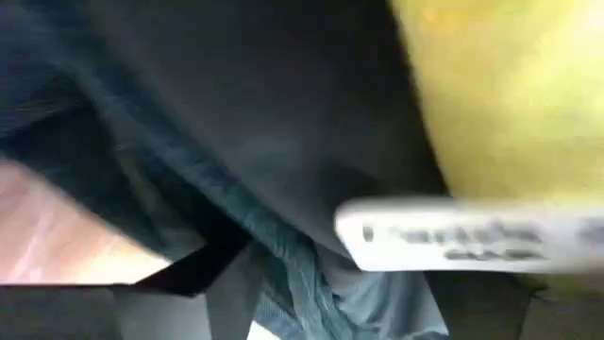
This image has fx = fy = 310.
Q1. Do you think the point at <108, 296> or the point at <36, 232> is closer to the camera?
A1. Looks like the point at <108, 296>.

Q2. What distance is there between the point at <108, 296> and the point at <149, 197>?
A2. Somewhere around 5.9 centimetres.

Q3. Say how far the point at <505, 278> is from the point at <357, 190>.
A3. About 3.4 centimetres, straight-line.

